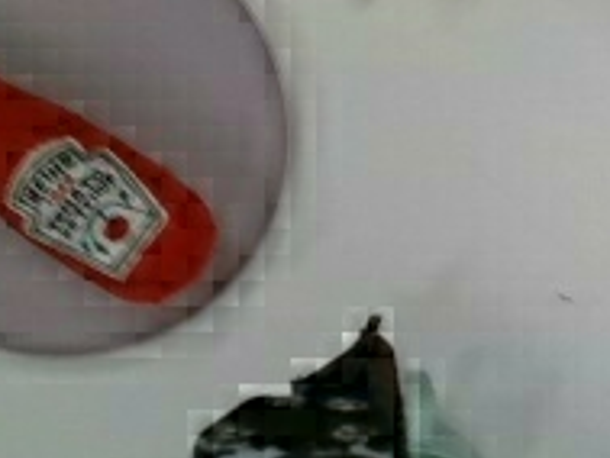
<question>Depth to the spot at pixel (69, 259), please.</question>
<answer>19.5 inches</answer>
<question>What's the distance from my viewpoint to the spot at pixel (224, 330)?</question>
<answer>21.3 inches</answer>
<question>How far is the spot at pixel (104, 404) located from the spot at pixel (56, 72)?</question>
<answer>7.0 inches</answer>
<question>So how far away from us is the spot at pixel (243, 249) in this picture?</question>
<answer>20.9 inches</answer>
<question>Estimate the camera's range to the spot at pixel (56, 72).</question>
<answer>20.6 inches</answer>
